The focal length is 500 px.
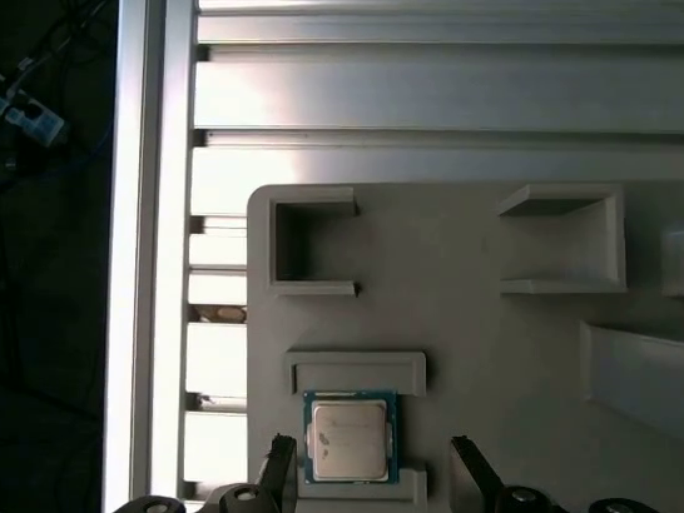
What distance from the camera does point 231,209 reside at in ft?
0.737

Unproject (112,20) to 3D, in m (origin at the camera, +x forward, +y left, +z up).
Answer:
(1.106, 0.516, 0.529)

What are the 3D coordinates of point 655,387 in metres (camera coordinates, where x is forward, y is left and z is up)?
(0.158, -0.101, -0.042)

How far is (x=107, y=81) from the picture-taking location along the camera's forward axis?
1100mm

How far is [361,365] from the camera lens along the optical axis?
0.202 meters

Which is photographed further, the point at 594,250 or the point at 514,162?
the point at 514,162

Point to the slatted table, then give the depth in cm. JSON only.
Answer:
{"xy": [440, 83], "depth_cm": 22.3}

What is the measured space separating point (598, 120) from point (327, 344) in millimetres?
154

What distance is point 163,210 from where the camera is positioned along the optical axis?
22.6 centimetres

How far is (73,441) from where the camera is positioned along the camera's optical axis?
1.067 metres

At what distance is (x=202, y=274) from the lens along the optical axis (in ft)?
0.736

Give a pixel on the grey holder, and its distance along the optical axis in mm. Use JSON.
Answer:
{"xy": [502, 333], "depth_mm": 209}

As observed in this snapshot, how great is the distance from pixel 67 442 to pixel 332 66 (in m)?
1.146

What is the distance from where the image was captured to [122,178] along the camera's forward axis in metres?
0.226

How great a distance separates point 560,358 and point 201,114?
7.54 inches

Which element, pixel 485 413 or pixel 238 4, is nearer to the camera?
pixel 485 413

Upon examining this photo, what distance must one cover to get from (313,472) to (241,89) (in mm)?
170

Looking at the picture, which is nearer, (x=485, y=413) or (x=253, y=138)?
(x=485, y=413)

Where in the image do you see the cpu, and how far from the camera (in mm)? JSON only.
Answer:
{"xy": [348, 439], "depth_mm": 197}

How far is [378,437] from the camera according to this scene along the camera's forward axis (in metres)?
0.196
